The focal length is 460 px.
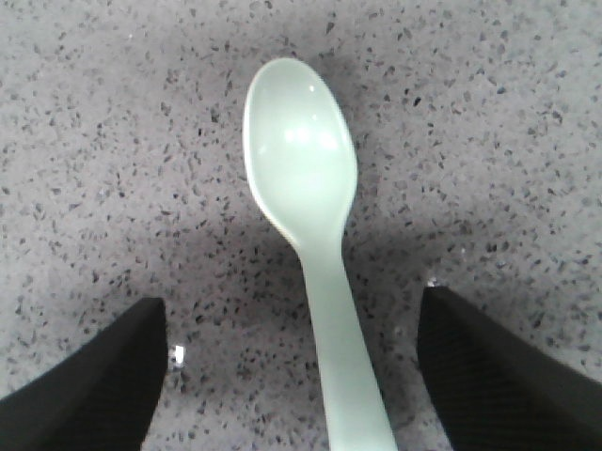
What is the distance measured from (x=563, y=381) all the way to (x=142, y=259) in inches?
4.60

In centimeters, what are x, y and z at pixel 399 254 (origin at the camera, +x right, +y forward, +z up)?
(3.4, 14.5, -1.6)

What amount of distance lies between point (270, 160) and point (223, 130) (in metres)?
0.022

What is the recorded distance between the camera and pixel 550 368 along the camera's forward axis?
85 mm

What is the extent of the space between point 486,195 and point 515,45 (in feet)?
0.156

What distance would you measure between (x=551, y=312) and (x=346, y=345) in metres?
0.064

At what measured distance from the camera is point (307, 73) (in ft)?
0.441

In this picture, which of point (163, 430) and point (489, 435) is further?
point (163, 430)

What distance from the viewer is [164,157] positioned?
0.149 metres

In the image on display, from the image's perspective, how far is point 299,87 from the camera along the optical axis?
0.134m

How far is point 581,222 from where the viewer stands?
143mm

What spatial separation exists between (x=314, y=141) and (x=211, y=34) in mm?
51

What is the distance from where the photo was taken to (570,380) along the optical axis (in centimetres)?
8.2

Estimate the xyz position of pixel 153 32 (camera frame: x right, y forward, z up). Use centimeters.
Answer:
(-4.4, 15.1, 5.5)

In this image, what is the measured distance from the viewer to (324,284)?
0.135m

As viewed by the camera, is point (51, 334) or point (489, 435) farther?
point (51, 334)

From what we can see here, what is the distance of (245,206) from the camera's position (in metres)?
0.148

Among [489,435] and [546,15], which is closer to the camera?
[489,435]

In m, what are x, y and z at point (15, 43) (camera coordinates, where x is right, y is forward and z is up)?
(-0.089, 0.153, 0.052)

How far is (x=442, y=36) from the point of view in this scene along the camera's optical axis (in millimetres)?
146

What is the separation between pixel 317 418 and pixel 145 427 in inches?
2.53
